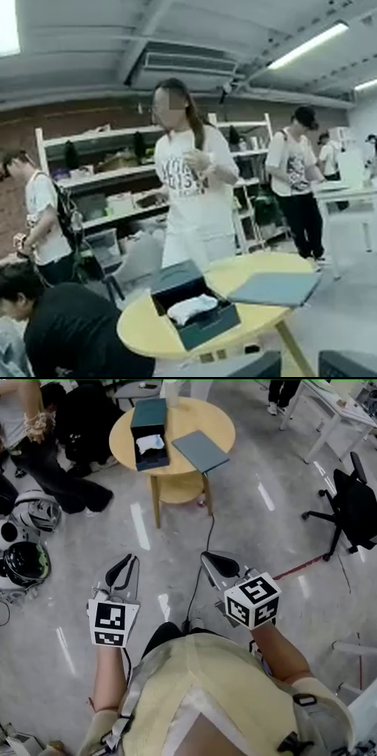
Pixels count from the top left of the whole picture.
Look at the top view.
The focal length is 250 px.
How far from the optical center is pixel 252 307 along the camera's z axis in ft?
1.80

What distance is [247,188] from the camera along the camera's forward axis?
3602 millimetres

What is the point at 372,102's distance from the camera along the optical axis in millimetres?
4667

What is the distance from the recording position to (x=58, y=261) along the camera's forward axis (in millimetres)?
1931

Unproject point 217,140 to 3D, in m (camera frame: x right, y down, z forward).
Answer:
(0.141, -0.248, 1.361)

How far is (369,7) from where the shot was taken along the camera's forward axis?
2092 mm

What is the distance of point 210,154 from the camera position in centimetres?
123.6

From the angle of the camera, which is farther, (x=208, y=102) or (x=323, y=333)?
(x=208, y=102)

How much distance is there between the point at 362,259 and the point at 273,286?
2.09m

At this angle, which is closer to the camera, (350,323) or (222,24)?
(350,323)

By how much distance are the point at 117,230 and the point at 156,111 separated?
214.3 cm

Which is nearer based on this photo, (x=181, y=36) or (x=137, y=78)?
(x=181, y=36)

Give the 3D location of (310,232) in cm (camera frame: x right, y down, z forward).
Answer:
(112.0, 40.3, 218.6)

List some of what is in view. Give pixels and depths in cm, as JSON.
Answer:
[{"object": "box", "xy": [195, 308], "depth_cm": 57.4}]

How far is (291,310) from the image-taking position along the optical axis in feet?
1.59

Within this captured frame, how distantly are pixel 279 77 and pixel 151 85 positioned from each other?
2401 millimetres

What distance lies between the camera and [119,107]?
365.1 centimetres

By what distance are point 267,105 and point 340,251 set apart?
3.22m
